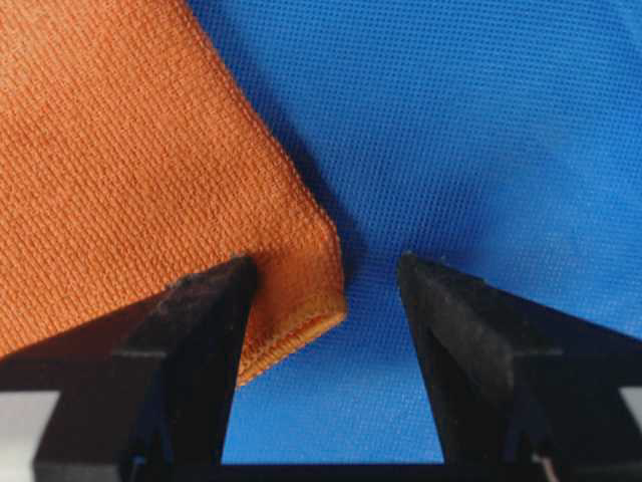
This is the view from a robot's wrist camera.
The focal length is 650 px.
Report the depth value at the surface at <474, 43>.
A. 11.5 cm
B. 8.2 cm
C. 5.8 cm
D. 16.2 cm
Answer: D. 16.2 cm
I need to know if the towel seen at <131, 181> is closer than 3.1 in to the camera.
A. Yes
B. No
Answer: B. No
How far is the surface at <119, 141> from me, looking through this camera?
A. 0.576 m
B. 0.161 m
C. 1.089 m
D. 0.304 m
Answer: B. 0.161 m
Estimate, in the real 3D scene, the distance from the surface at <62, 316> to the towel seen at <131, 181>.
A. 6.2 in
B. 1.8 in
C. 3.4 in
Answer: B. 1.8 in
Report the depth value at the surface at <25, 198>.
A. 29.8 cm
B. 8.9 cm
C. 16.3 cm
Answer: C. 16.3 cm
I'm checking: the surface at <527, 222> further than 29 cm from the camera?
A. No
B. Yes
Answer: A. No
